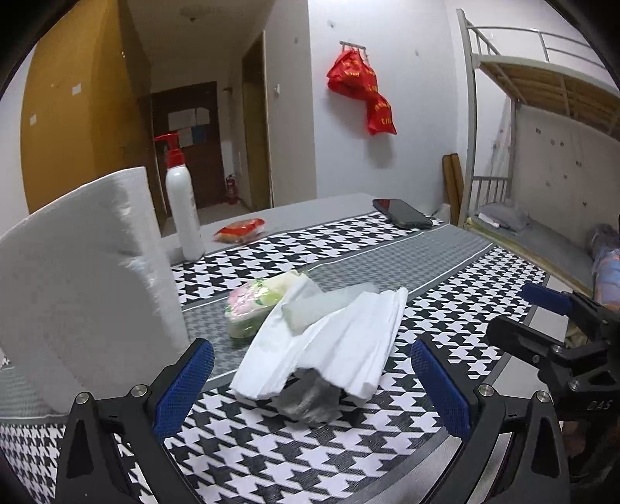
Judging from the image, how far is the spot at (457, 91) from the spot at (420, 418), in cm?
267.9 cm
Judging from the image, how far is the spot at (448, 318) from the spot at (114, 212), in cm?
28.6 cm
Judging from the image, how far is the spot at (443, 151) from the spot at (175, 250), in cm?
228.8 cm
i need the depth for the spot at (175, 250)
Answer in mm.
380 mm
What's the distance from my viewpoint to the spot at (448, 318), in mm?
211 mm
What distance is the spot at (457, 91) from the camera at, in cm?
150.6 cm
